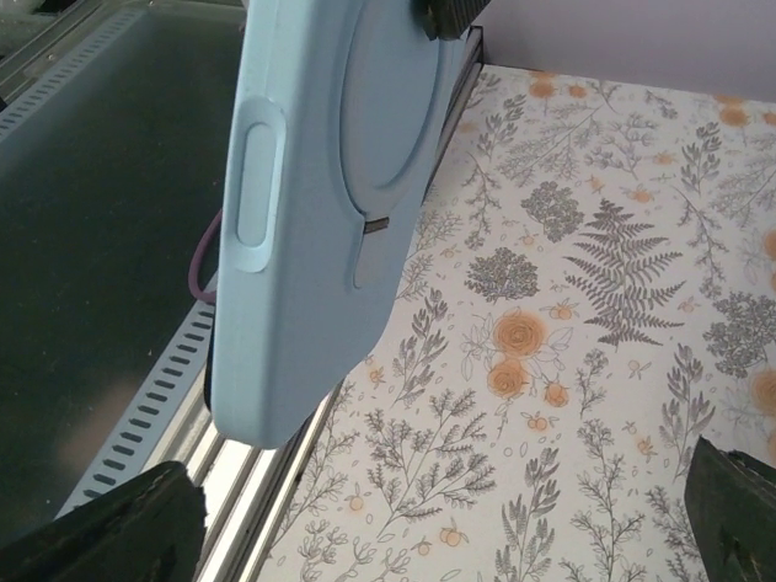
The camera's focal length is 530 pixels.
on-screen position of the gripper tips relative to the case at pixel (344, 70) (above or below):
Below.
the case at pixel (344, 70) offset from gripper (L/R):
1.8 cm to the left.
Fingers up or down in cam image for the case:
Up.
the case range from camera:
8.4 cm.
